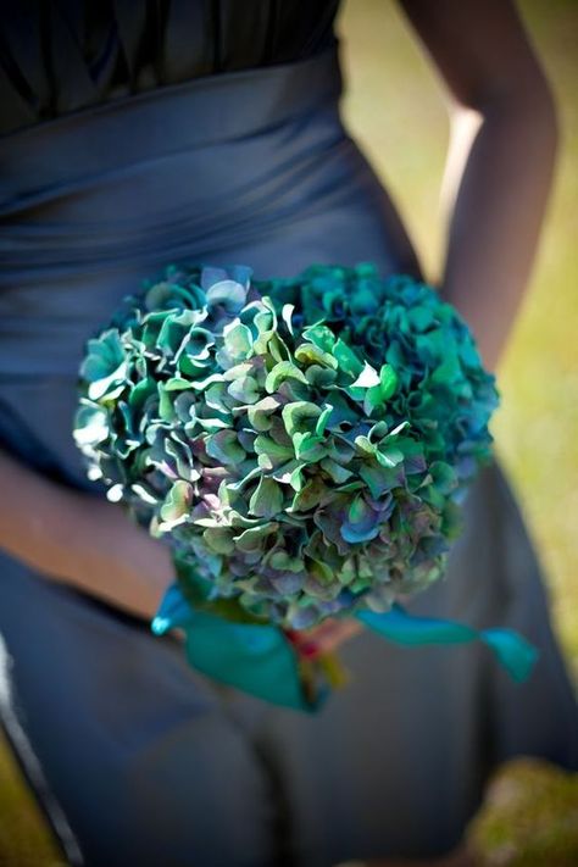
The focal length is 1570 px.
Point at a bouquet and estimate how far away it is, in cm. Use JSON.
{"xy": [290, 457], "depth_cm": 69.5}
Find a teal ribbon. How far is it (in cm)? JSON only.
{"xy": [279, 661], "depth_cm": 84.1}
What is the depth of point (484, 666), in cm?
100.7
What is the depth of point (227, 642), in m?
0.82
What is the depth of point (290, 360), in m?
0.70
